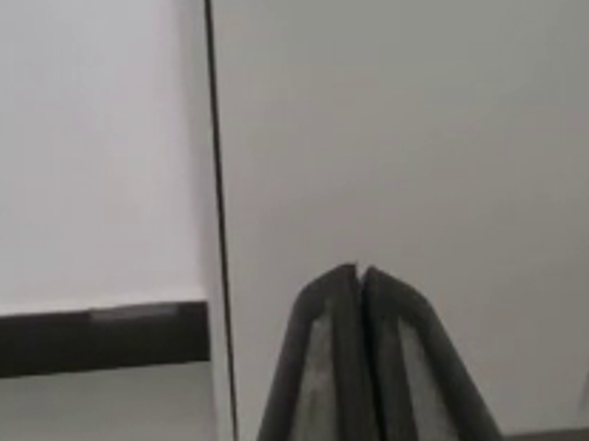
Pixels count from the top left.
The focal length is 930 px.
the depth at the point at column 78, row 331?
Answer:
Somewhere near 73.8 centimetres.
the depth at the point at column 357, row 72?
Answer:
Somewhere near 41.9 centimetres.
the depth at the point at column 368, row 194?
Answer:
Somewhere near 45.4 centimetres.
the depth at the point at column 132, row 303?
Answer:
Somewhere near 73.9 centimetres.
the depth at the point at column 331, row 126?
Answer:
Somewhere near 43.1 centimetres.
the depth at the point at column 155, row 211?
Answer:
Somewhere near 70.3 centimetres.
